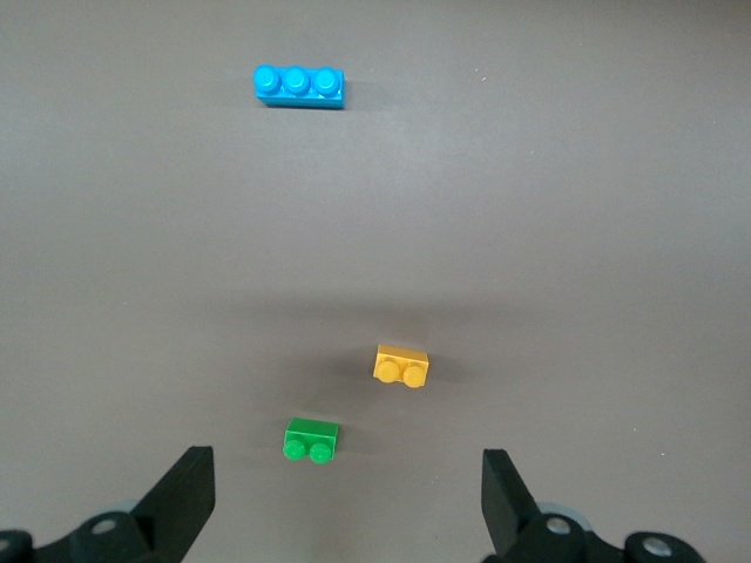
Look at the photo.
> Scanning this photo from top to bottom, which do you reach first, the yellow block located at [397, 364] or the blue three-stud brick located at [296, 87]?
The blue three-stud brick.
> If a loop walks image rows from top to bottom, which of the blue three-stud brick located at [296, 87] or the yellow block located at [397, 364] does it hit last?
The yellow block.
